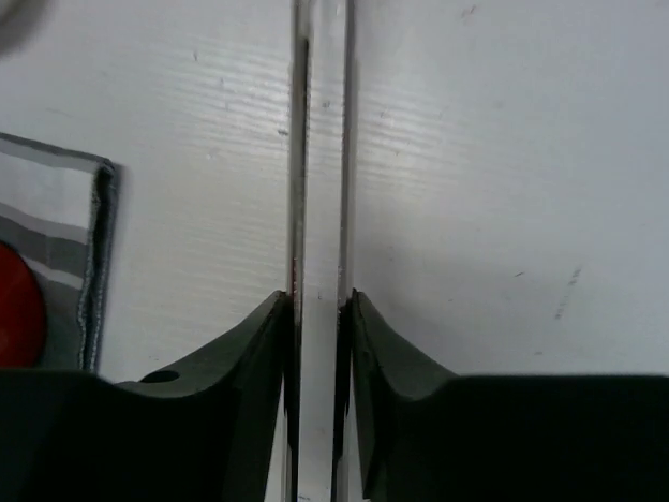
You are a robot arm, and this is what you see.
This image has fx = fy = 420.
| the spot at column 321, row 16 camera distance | 17.8 centimetres. |
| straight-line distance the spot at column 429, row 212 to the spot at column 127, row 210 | 13.8 centimetres. |
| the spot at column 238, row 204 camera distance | 19.1 centimetres. |
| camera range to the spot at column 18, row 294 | 18.6 centimetres. |
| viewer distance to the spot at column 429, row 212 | 18.4 centimetres. |
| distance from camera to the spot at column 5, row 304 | 17.9 centimetres. |
